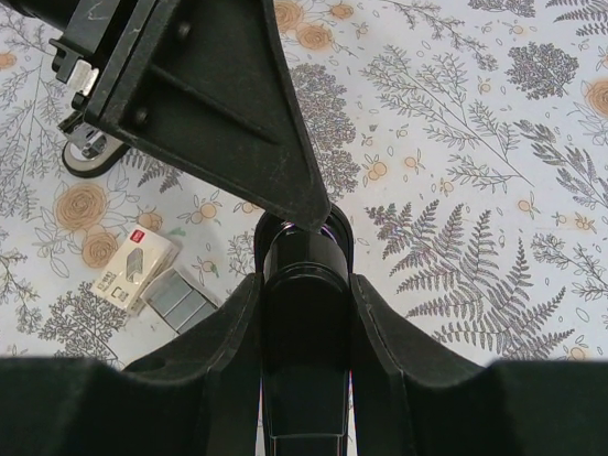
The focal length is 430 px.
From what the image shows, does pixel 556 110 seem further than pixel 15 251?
Yes

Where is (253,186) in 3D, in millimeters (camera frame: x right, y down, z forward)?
(-18, -15, 154)

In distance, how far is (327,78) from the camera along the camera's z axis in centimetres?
36.1

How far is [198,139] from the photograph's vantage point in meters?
0.146

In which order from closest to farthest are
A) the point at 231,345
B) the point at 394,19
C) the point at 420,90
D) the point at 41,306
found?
1. the point at 231,345
2. the point at 41,306
3. the point at 420,90
4. the point at 394,19

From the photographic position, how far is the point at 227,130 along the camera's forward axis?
0.148 meters

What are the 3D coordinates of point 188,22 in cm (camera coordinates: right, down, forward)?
(-3.6, -6.5, 13.7)

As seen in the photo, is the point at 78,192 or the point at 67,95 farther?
the point at 67,95

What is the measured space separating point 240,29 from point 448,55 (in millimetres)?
278

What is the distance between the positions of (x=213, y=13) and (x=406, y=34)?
282 mm

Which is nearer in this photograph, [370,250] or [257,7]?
[257,7]

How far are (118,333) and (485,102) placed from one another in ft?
1.068

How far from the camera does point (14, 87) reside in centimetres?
37.5

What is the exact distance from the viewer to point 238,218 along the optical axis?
319 millimetres

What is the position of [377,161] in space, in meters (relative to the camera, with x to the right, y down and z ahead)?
(0.056, -0.051, 0.330)

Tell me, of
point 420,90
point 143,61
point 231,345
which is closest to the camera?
point 231,345

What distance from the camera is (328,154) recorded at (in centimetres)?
33.4

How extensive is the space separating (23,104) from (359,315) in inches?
15.18

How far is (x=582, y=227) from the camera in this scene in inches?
11.89

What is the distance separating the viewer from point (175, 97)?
14.2 centimetres

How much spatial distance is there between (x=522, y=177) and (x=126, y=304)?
29.4cm

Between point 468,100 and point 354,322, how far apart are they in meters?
0.298

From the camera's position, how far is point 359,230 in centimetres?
31.0
